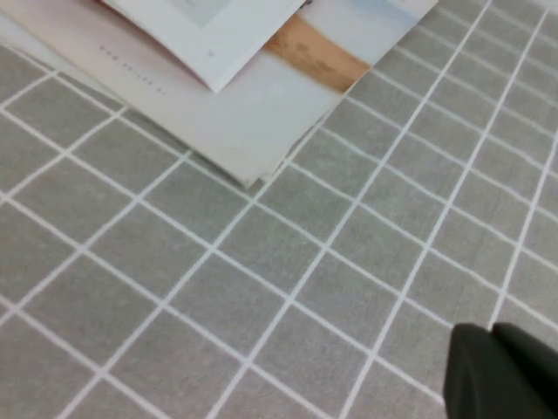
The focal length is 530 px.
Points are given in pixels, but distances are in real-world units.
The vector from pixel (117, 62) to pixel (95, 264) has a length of fourteen centimetres.
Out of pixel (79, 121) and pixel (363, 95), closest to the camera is pixel (79, 121).
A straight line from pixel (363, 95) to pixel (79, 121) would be nineteen centimetres long.
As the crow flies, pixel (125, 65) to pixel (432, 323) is twenty-four centimetres.
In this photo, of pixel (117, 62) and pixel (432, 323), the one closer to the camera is pixel (432, 323).
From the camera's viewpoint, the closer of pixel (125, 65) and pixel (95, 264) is pixel (95, 264).
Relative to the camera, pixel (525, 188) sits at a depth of thirty-six centimetres.
